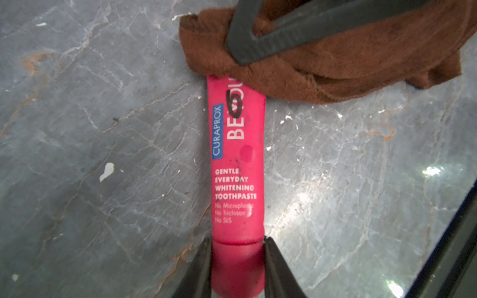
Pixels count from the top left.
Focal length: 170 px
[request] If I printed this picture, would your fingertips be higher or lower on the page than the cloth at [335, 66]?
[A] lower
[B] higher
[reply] A
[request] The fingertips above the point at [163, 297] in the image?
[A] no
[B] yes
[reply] B
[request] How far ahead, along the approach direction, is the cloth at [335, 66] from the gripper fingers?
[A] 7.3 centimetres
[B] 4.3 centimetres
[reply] B
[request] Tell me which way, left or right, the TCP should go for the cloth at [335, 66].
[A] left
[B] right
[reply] B
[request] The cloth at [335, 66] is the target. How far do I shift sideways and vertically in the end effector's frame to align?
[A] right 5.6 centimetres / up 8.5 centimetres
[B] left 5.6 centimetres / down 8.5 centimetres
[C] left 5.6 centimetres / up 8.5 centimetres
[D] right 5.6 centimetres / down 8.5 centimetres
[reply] A
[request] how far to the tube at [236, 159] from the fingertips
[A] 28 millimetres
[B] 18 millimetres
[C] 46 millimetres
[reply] C
